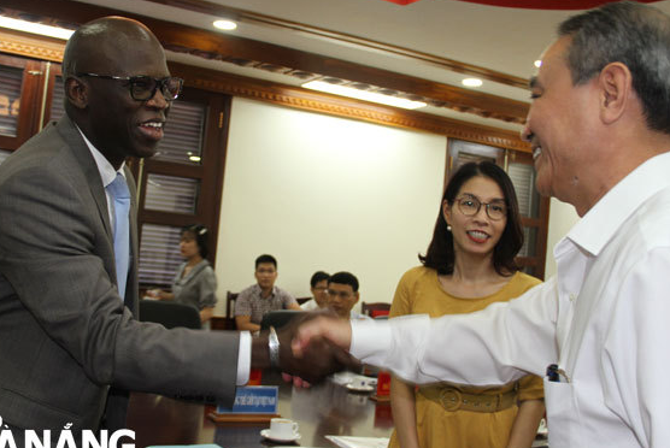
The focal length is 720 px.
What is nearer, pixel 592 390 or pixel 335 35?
pixel 592 390

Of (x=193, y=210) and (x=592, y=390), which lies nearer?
(x=592, y=390)

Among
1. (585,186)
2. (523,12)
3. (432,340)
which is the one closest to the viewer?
(585,186)

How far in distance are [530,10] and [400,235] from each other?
3.93 meters

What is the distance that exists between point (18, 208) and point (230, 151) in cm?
564

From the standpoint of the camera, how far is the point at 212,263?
22.8 feet

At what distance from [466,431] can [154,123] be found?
1278 millimetres

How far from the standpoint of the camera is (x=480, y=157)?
28.2ft

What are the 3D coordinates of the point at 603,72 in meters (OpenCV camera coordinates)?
(0.45, -0.25, 1.20)

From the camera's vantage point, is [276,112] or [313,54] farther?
[276,112]

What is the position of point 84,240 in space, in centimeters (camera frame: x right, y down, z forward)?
(-53, 3, 155)

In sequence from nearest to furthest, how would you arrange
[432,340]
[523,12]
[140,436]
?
[432,340] < [140,436] < [523,12]

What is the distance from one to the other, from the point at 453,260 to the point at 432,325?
33.2 inches

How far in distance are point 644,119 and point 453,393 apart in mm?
1269

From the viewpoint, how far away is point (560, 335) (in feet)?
4.17

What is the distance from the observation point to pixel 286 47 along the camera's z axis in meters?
6.04

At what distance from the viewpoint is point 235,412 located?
250 centimetres

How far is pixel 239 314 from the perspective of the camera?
6.28 m

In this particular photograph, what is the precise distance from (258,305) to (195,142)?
177 centimetres

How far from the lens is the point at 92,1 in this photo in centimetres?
523

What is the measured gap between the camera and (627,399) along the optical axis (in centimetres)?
94

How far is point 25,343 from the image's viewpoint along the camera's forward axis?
5.02 feet

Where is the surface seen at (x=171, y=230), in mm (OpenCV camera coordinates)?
(-1544, 62, 6873)
